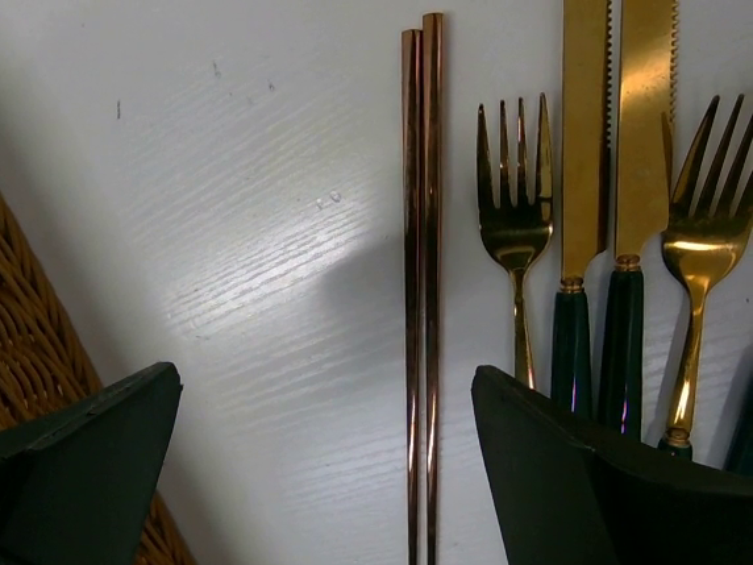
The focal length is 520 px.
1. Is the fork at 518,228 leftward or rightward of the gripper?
right
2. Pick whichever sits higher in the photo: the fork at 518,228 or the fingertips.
the fork at 518,228
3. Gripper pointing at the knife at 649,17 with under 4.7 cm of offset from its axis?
no
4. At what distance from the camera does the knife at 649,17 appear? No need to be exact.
approximately 15 cm
